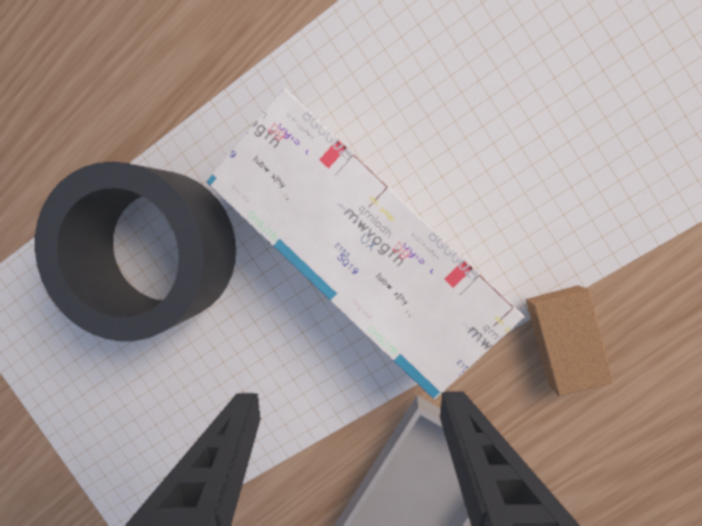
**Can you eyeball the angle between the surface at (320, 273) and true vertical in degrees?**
90°

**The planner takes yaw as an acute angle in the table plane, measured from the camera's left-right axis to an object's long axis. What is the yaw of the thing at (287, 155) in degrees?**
43°

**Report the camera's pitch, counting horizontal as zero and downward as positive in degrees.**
81°

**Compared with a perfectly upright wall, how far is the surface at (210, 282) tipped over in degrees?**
0°

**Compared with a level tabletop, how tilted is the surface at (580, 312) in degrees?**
0°

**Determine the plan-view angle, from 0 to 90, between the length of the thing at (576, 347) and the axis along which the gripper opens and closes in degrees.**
73°

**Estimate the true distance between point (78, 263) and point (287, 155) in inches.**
6 in

